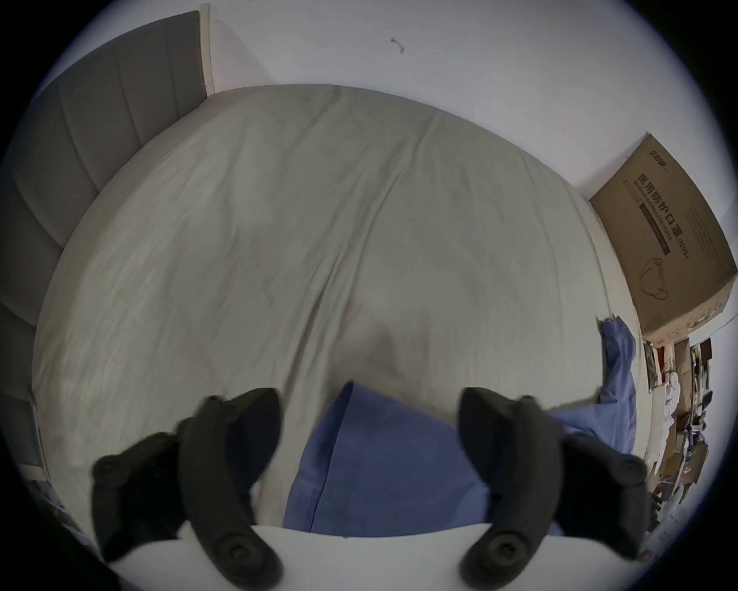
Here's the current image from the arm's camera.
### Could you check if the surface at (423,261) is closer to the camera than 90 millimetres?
No

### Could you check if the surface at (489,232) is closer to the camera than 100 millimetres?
No

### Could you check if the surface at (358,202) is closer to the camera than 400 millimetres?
Yes

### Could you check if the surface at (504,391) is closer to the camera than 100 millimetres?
No

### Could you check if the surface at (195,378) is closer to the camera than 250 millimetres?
Yes

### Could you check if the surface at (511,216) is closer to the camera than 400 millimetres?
Yes

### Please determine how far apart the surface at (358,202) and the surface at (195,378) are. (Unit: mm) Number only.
220

